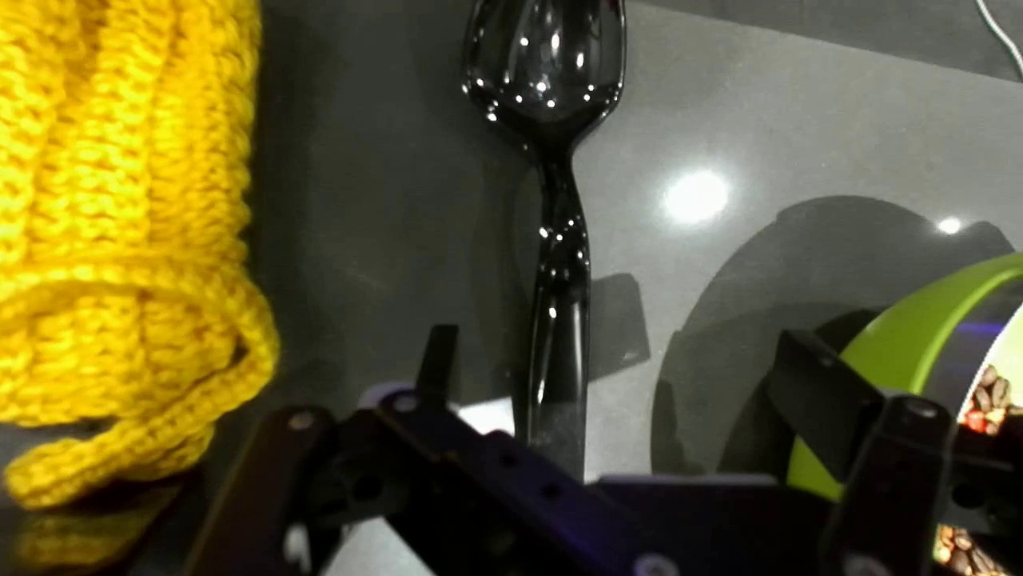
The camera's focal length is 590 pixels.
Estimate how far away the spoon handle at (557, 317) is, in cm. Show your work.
Actual span ≈ 1.8 cm
Opposite edges: (532, 317), (588, 319)
Apparent span = sqrt((588 - 532)^2 + (319 - 317)^2) = 56 px
Distance = focal length * actual span / apparent span = 590 * 1.8 / 56 = 19.0 cm
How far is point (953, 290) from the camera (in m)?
0.18
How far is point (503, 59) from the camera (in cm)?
18.4
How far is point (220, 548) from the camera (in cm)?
7.9
